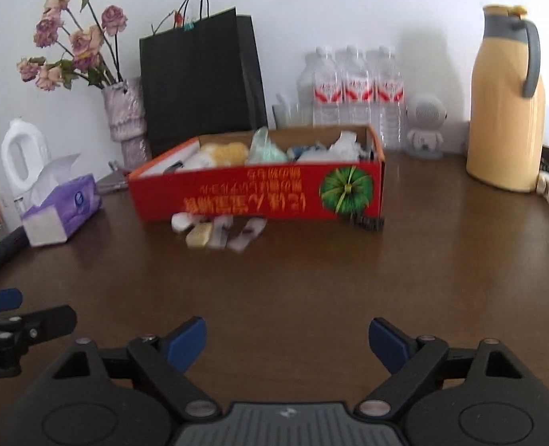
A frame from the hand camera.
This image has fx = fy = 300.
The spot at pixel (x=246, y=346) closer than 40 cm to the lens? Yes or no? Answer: Yes.
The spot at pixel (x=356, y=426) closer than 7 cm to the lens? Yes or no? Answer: Yes.
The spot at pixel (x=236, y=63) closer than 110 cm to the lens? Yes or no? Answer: Yes.
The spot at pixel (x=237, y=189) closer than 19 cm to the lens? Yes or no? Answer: No.
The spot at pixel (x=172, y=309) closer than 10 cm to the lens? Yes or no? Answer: No.
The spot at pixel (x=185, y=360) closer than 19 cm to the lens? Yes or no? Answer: Yes.
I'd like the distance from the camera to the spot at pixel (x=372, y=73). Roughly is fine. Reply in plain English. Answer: It's roughly 52 cm from the lens.
